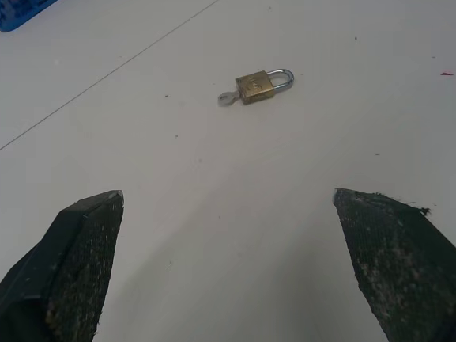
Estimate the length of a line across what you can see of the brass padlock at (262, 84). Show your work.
True size ≈ 5.6 cm
Edges: (219, 97), (293, 76)
Apparent size = √((293 − 219)² + (97 − 76)²) = 77 px
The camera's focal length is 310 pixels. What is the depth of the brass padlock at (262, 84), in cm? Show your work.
Distance = focal length × true size / apparent size = 310 × 5.6 / 77 = 22.5 cm
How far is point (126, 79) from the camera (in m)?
0.28
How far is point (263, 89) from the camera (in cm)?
21.7
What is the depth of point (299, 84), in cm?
22.5
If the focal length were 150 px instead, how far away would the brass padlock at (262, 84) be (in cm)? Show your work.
Distance = focal length × true size / apparent size = 150 × 5.6 / 77 = 10.9 cm
